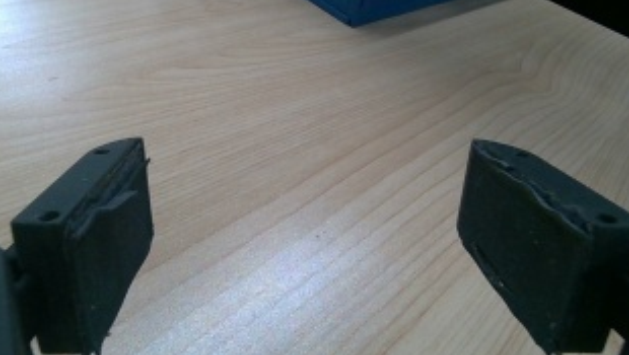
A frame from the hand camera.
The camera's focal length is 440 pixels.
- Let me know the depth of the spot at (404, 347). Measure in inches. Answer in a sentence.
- In camera coordinates, the spot at (404, 347) has a depth of 6.2 inches.
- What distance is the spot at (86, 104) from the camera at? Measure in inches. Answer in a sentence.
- The camera sees the spot at (86, 104) at a depth of 8.0 inches.
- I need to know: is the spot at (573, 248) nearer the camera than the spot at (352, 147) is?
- yes
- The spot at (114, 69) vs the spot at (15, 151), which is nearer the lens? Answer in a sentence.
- For the spot at (114, 69) versus the spot at (15, 151), closer to the camera is the spot at (15, 151).
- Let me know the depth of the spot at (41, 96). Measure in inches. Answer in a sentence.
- Along the camera's viewing axis, the spot at (41, 96) is 7.8 inches out.
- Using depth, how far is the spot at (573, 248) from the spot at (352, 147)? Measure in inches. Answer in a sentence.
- Going straight from the spot at (573, 248) to the spot at (352, 147) covers 6.2 inches.
